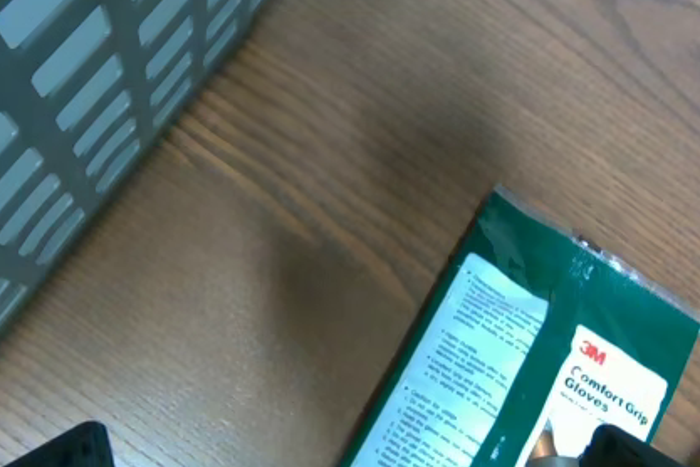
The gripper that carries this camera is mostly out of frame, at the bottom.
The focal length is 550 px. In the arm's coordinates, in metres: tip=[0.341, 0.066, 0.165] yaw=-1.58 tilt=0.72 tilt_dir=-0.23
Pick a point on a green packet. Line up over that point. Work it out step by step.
Green packet: at (544, 353)
Going straight down, the gripper lands at: (270, 418)
Gap right in the picture ~ 0.137 m
Gap up in the picture ~ 0.033 m
Picture right, in the arm's axes = (cos(yaw), sin(yaw)) = (cos(-1.58), sin(-1.58)) = (-0.009, -1.000)
Picture up, in the arm's axes = (-sin(yaw), cos(yaw)) = (1.000, -0.009)
Move = gap right * picture right + gap up * picture up = 0.137 * (-0.009, -1.000) + 0.033 * (1.000, -0.009) = (0.032, -0.137) m
New position = tip + move = (0.341, 0.066) + (0.032, -0.137) = (0.373, -0.071) m
Distance to move = sqrt(0.032**2 + (-0.137)**2) = 0.141 m
Lined up before moving (within 0.02 m)? 0.141 >= 0.02, so no
